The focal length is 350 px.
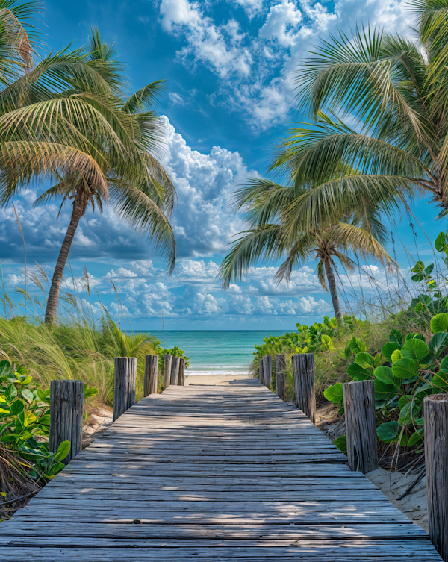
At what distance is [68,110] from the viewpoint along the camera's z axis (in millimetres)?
6410

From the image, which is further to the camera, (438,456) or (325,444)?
(325,444)

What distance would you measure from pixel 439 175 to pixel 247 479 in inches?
265

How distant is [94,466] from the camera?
2.54 meters

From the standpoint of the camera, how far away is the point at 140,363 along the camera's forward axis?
681 centimetres

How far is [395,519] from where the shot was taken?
1851 millimetres

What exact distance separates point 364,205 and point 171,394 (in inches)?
189

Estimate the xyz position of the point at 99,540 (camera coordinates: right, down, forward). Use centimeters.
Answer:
(-61, 127, 170)

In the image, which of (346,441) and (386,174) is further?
(386,174)

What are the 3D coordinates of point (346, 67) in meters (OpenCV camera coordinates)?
(2.35, -4.11, 6.66)

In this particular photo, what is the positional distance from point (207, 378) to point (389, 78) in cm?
1067

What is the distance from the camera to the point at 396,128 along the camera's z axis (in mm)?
7156

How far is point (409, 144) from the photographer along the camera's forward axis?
7.76 metres

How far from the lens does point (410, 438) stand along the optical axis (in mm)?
2277

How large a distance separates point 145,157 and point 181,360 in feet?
22.0

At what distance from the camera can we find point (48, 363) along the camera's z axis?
4.71m

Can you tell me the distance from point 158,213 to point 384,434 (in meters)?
8.64

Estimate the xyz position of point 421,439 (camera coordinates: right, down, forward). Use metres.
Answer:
(1.39, 1.12, 2.43)

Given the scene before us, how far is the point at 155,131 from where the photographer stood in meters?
11.6

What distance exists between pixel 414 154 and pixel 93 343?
8.08 meters

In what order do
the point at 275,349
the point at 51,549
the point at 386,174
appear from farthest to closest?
the point at 275,349 → the point at 386,174 → the point at 51,549

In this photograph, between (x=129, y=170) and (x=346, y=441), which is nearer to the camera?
(x=346, y=441)

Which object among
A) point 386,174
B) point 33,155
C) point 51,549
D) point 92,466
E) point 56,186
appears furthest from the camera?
point 56,186
